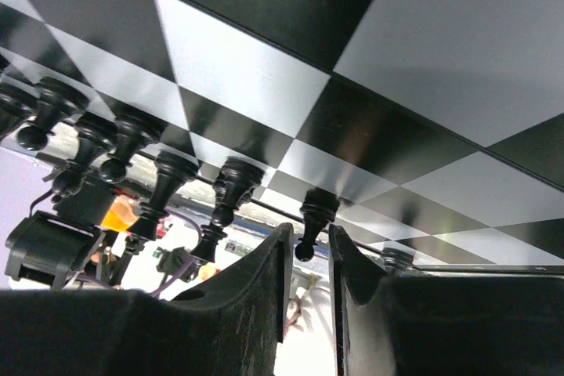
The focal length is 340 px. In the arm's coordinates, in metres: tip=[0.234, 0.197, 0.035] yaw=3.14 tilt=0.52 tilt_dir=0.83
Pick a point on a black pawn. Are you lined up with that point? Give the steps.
Black pawn: pixel (63, 102)
Where the gripper would land: (311, 229)
Gap right in the picture ≈ -0.088 m
Gap up in the picture ≈ 0.050 m
Picture right, in the arm's axes = (cos(yaw), sin(yaw)) = (cos(3.14), sin(3.14)) = (-1.000, 0.002)
Picture up, in the arm's axes = (-sin(yaw), cos(yaw)) = (-0.002, -1.000)
Move = gap right × picture right + gap up × picture up = -0.088 × (-1.000, 0.002) + 0.050 × (-0.002, -1.000) = (0.088, -0.050) m
New position = tip + move = (0.234, 0.197) + (0.088, -0.050) = (0.322, 0.147) m
Distance to move = √(0.088² + (-0.050)²) = 0.101 m
Lined up (within 0.02 m)? 0.101 ≥ 0.02, so no
